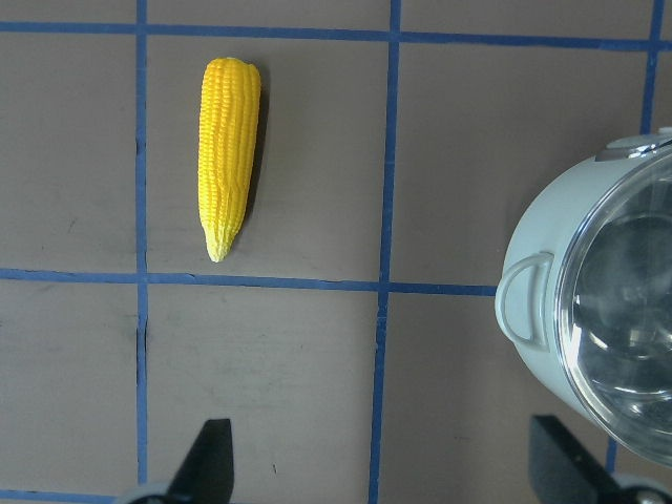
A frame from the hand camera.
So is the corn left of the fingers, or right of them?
Left.
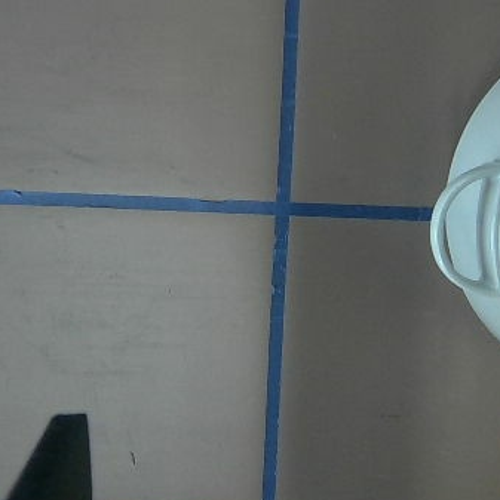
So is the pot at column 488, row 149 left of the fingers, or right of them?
Right.
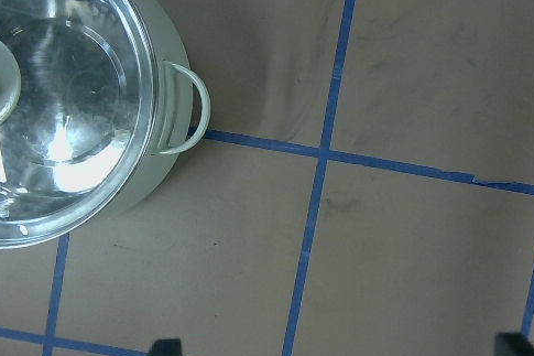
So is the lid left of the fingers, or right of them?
Left.
